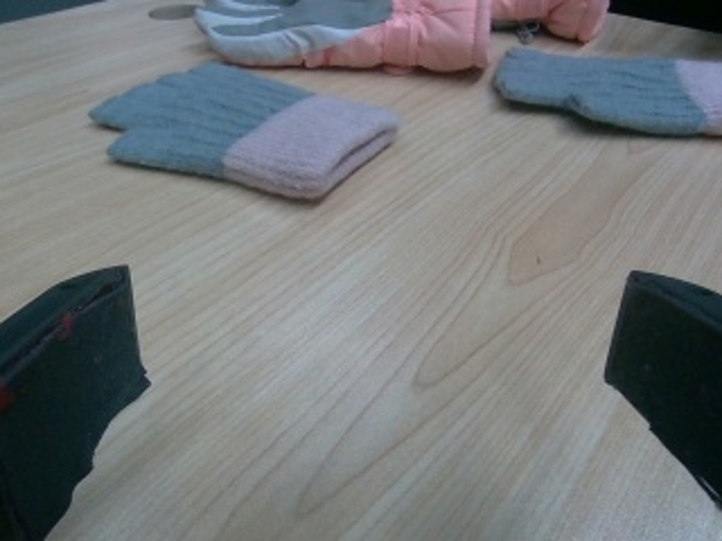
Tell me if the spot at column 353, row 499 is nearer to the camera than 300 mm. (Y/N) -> Y
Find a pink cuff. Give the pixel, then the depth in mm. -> column 312, row 143, 224 mm
